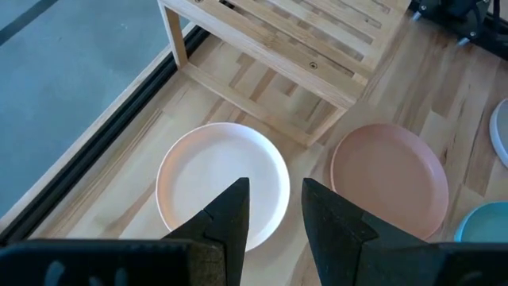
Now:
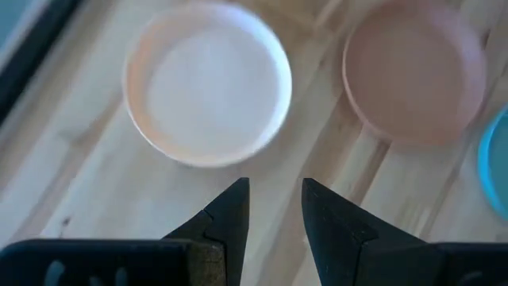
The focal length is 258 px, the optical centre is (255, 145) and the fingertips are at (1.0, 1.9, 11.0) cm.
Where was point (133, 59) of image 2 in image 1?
[168, 158]
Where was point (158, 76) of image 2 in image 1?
[183, 173]
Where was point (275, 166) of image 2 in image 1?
[277, 253]
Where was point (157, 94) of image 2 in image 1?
[180, 187]
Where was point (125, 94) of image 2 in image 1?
[156, 185]
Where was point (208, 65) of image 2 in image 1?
[223, 166]
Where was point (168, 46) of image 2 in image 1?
[195, 151]
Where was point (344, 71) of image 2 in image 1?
[332, 174]
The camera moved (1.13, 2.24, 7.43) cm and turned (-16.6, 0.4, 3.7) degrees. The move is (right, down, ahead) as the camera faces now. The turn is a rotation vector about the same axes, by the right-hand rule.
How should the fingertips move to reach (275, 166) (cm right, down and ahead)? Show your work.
Match in image 1: (277, 253)
Lens distortion: small, but the point shifts too little to triangulate reliably
Depth by eye ≈ 31.0 cm
Right of the camera = (x - centre x) × depth / focal length = (275 - 255) × 31.0 / 258 = 2.4 cm
Down from the camera = (y - centre y) × depth / focal length = (166 - 145) × 31.0 / 258 = 2.5 cm
Offset = (right, down, depth) - fingertips = (2.4, 2.5, 31.0) - (1.0, 1.9, 11.0) = (1.4, 0.6, 20.0) cm
Is that point where the fingertips would close? no
